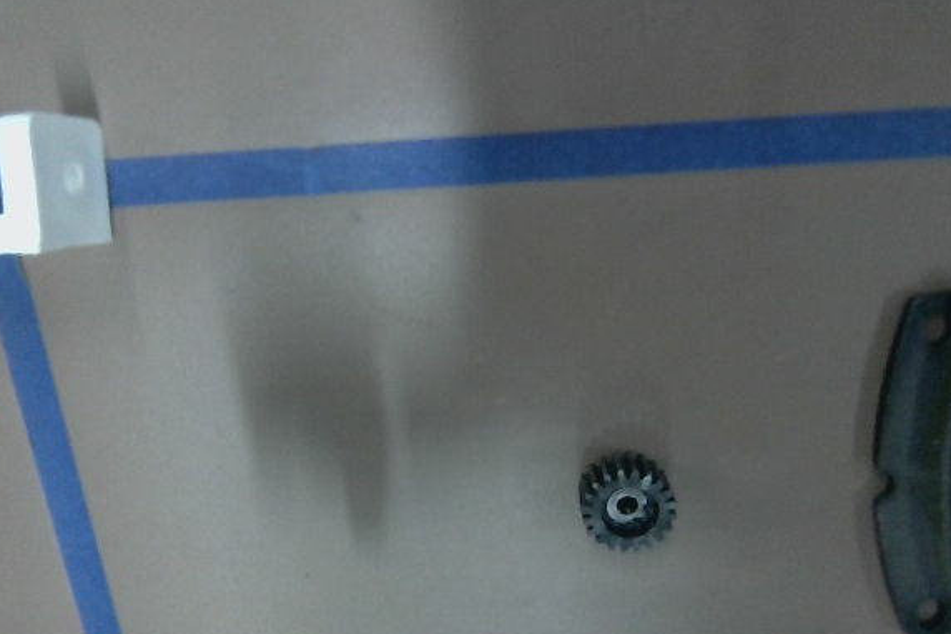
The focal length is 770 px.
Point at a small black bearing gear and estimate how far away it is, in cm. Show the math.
Position in the image: (624, 491)
Endpoints: (605, 457), (646, 547)
Size in the image = √((646 − 605)² + (547 − 457)²) = 99 px
True size ≈ 2.5 cm
Depth = focal length × true size / size in the image = 770 × 2.5 / 99 = 19.4 cm
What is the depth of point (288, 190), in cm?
16.4
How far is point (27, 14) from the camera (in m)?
0.154
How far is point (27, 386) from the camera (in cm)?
18.0
